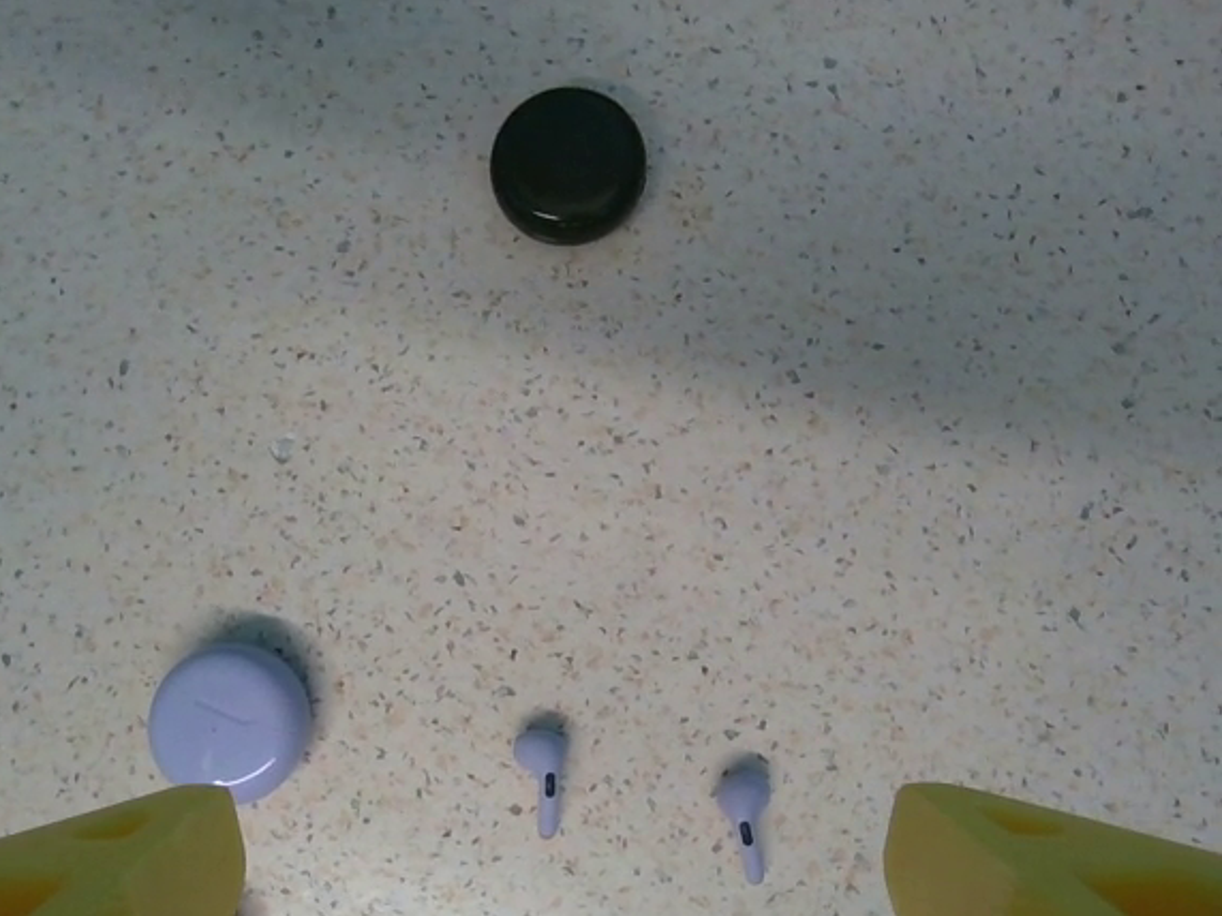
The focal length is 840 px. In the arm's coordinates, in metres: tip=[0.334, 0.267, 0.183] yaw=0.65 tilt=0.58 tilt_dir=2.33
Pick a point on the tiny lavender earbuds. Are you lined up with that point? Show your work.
Tiny lavender earbuds: pixel (544, 771)
Where the gripper would land: (596, 694)
Error right in the picture ≈ -0.016 m
Error up in the picture ≈ -0.021 m
Picture right, in the arm's axes = (cos(yaw), sin(yaw)) = (cos(0.65), sin(0.65)) = (0.796, 0.605)
Picture up, in the arm's axes = (-sin(yaw), cos(yaw)) = (-0.605, 0.796)
Move = error right * picture right + error up * picture up = -0.016 * (0.796, 0.605) + (-0.021) * (-0.605, 0.796) = (0.000, -0.026) m
New position = tip + move = (0.334, 0.267) + (0.000, -0.026) = (0.334, 0.241) m
Distance to move = sqrt(0.000^2 + (-0.026)^2) = 0.026 m
Lined up (within 0.02 m)? 0.026 >= 0.02, so no
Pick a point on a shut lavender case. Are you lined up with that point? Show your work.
Shut lavender case: pixel (230, 720)
Where the gripper would land: (596, 694)
Error right in the picture ≈ -0.110 m
Error up in the picture ≈ -0.006 m
Picture right, in the arm's axes = (cos(yaw), sin(yaw)) = (cos(0.65), sin(0.65)) = (0.796, 0.605)
Picture up, in the arm's axes = (-sin(yaw), cos(yaw)) = (-0.605, 0.796)
Move = error right * picture right + error up * picture up = -0.110 * (0.796, 0.605) + (-0.006) * (-0.605, 0.796) = (-0.084, -0.071) m
New position = tip + move = (0.334, 0.267) + (-0.084, -0.071) = (0.250, 0.196) m
Distance to move = sqrt((-0.084)^2 + (-0.071)^2) = 0.110 m
Lined up (within 0.02 m)? 0.110 >= 0.02, so no
